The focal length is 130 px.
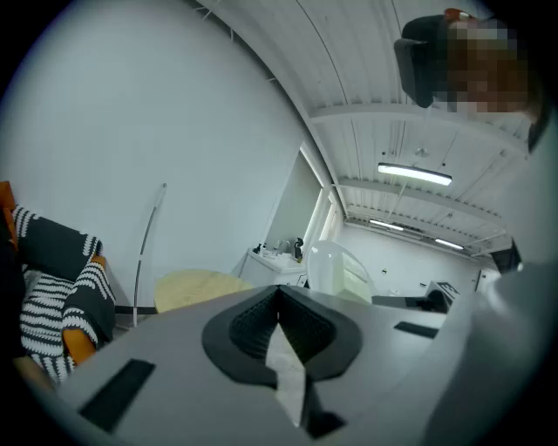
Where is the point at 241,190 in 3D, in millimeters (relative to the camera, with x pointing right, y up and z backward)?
(-366, 319, -1208)

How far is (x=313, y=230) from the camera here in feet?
10.225

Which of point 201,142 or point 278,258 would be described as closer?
point 201,142

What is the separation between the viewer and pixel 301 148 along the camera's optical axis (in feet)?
6.573

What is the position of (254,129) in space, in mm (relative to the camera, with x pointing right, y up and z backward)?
(-252, 939, -1133)

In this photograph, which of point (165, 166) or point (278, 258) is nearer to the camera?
point (165, 166)

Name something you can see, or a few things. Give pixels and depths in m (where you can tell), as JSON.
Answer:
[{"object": "plate", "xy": [336, 265]}, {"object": "table", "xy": [197, 287], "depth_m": 0.522}]

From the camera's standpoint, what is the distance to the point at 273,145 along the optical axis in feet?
4.531

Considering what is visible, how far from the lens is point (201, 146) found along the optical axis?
826 millimetres

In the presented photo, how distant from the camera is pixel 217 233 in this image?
43.94 inches

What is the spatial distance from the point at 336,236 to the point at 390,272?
256.4cm

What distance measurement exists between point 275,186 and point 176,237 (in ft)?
3.816

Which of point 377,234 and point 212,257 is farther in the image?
point 377,234

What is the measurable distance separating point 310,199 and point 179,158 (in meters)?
2.465

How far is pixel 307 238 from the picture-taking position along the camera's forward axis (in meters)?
3.060

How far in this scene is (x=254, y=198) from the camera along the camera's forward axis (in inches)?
53.45

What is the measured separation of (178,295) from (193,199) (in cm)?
71.5

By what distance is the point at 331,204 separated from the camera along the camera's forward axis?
3863 millimetres
